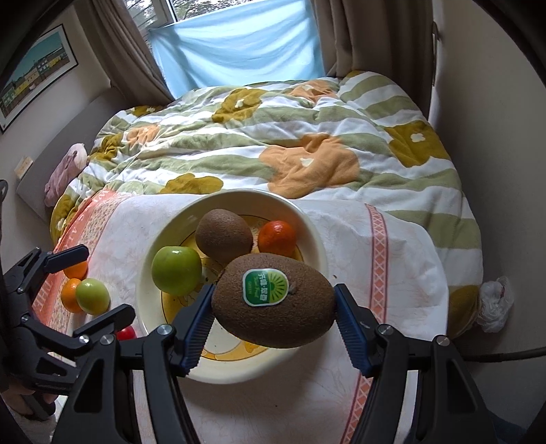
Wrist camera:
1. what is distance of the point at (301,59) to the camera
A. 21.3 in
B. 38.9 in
B
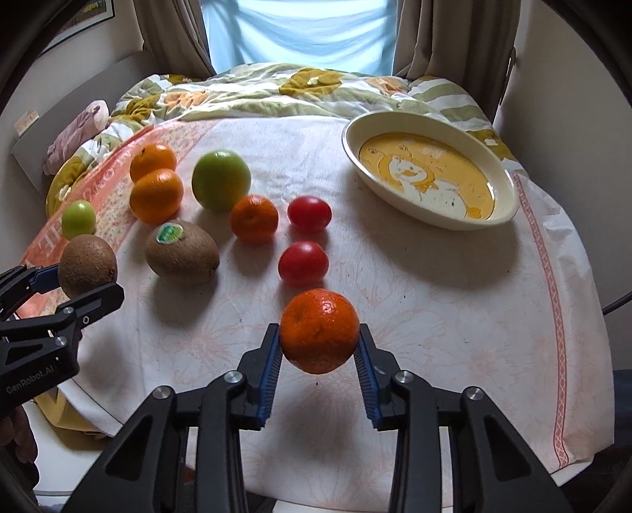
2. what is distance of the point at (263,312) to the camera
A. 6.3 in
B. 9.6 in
A
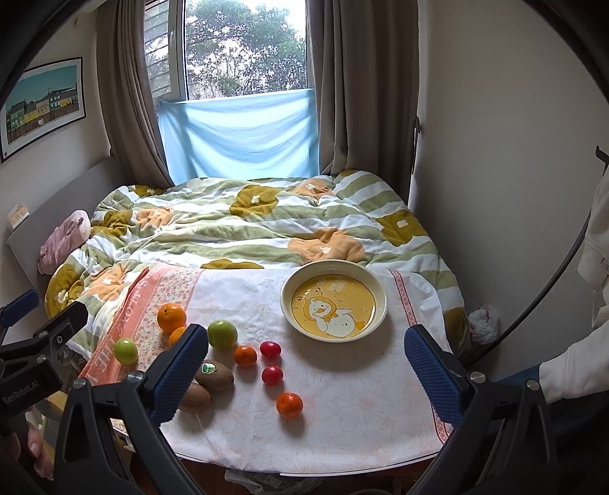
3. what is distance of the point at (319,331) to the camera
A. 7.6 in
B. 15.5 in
B
